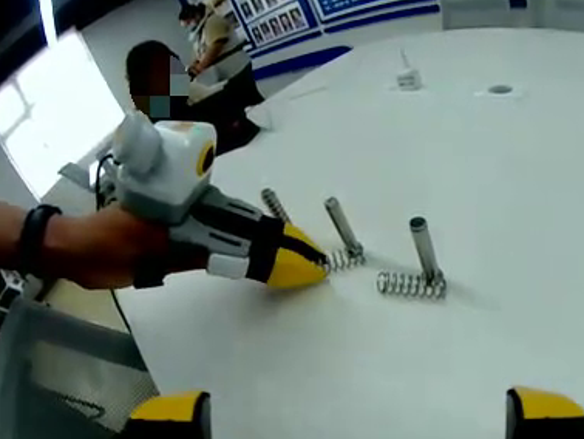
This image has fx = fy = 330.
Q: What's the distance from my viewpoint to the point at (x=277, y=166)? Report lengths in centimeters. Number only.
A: 51
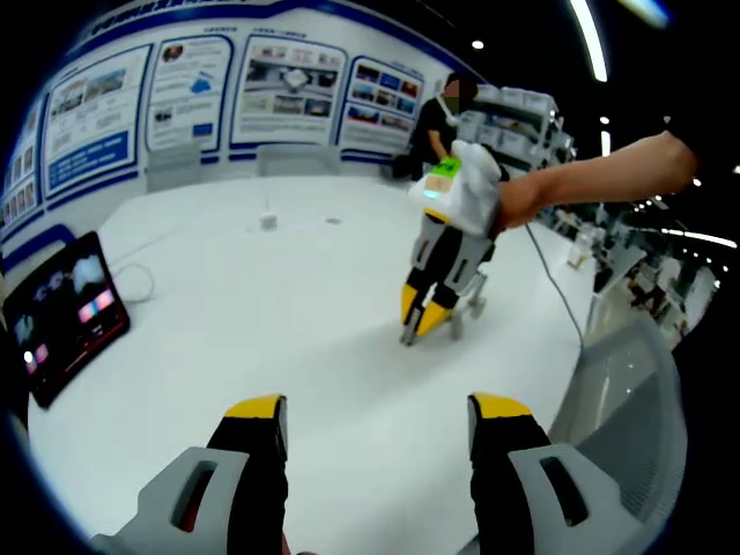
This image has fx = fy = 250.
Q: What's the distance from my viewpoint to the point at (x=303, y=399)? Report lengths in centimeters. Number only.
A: 21
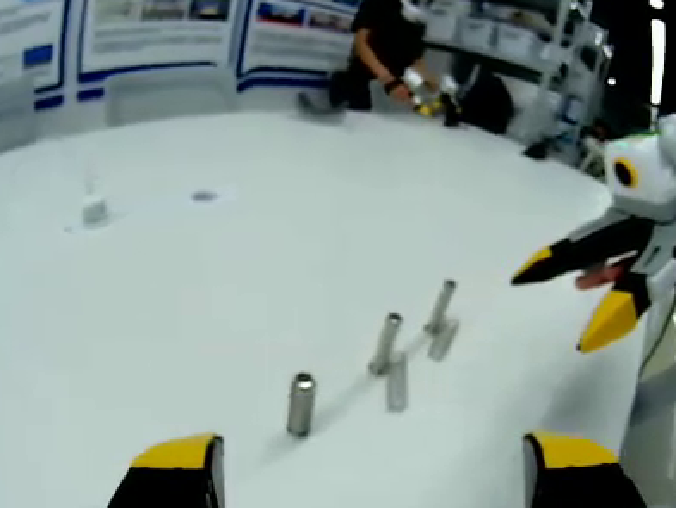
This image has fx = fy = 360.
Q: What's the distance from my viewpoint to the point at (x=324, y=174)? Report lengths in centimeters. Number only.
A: 67
